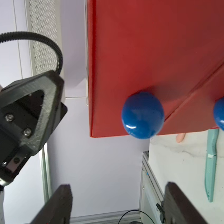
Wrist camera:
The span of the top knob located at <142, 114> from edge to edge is 2.9 cm.
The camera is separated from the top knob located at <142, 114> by 11.5 cm.
